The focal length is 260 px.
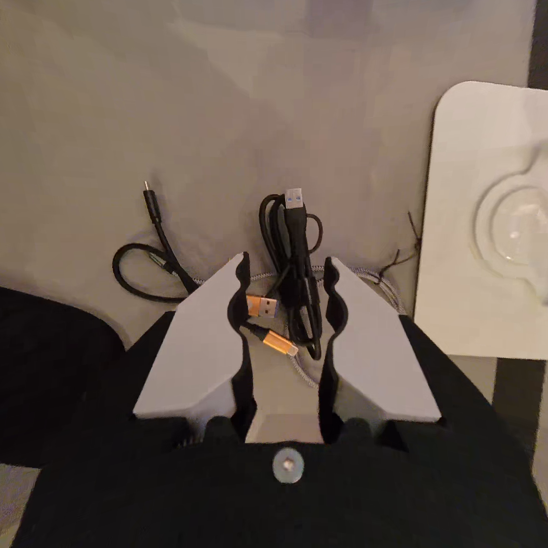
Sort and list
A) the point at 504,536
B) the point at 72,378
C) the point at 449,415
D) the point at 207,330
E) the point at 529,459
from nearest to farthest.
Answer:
the point at 504,536
the point at 449,415
the point at 207,330
the point at 72,378
the point at 529,459

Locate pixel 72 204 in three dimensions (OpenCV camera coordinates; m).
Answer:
(-0.158, -0.054, 0.219)

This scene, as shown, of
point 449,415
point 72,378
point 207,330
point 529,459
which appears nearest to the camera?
point 449,415

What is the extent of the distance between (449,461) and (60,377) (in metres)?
0.25

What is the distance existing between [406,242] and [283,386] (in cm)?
16.4

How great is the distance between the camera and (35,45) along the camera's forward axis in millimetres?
216

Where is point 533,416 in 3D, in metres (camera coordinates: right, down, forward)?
(0.240, 0.132, 0.226)

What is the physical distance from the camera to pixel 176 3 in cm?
21.6

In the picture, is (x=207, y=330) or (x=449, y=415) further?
(x=207, y=330)

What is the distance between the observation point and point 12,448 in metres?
0.21

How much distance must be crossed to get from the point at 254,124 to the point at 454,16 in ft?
0.61

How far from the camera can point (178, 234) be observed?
22.1 centimetres

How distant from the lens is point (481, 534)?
3.8 cm

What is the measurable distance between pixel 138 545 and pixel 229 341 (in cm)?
4.7

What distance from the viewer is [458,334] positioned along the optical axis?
22.0 centimetres

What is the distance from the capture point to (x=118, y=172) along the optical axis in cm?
21.9

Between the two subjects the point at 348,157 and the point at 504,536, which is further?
the point at 348,157

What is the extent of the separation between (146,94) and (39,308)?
185mm

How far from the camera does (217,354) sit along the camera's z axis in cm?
7.7

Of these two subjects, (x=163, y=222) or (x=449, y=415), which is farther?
(x=163, y=222)

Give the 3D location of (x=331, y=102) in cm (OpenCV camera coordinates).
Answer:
(4.8, -13.9, 21.9)

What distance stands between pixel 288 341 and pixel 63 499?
0.506 feet

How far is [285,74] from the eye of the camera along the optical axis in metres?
0.22
